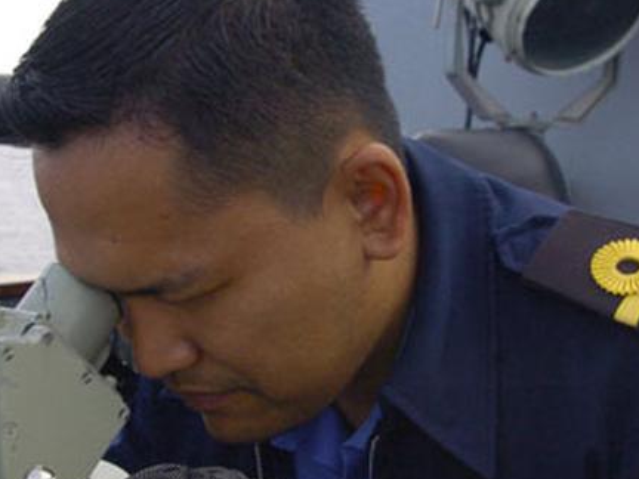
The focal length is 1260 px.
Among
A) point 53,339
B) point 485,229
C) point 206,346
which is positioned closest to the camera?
point 53,339

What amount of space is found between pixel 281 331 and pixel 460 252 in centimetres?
24

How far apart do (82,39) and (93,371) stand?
28cm

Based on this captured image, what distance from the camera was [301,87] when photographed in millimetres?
1083

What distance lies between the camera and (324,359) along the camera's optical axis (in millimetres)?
1134

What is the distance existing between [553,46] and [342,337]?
226 cm

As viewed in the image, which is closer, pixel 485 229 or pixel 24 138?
pixel 24 138

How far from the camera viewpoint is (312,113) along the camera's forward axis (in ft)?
3.58

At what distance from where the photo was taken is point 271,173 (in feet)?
3.47

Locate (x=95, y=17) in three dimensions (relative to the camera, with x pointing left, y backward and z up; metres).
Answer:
(0.18, -1.03, 0.18)

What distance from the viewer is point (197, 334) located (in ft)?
3.48

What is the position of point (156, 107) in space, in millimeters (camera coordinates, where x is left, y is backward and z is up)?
(131, -1011, 106)

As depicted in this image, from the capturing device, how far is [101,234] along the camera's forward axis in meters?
1.00

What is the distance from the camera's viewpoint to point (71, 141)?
3.32ft

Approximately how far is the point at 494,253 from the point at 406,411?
0.64 feet

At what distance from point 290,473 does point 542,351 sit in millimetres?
332

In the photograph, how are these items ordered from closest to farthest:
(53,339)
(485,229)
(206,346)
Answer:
1. (53,339)
2. (206,346)
3. (485,229)

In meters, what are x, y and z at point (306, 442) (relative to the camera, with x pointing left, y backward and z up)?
(0.01, -1.35, -0.22)

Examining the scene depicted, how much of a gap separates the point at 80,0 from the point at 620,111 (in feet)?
8.42

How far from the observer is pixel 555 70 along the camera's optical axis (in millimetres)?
3268

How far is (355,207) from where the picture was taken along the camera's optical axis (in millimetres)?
1131

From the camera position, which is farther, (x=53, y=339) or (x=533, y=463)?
(x=533, y=463)

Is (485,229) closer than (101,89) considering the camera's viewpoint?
No
